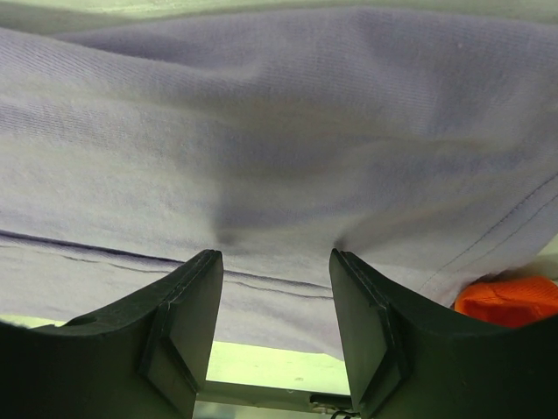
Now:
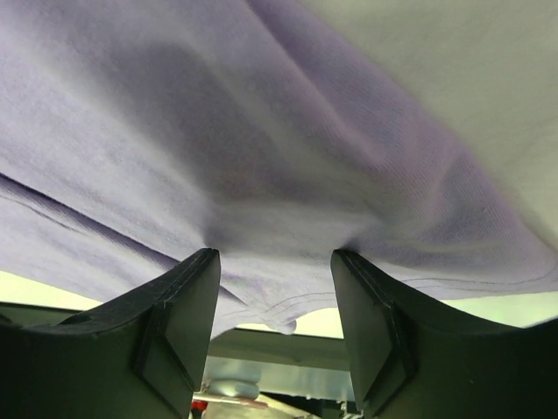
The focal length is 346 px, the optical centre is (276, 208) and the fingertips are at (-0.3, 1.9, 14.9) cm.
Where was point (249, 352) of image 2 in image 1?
[220, 397]
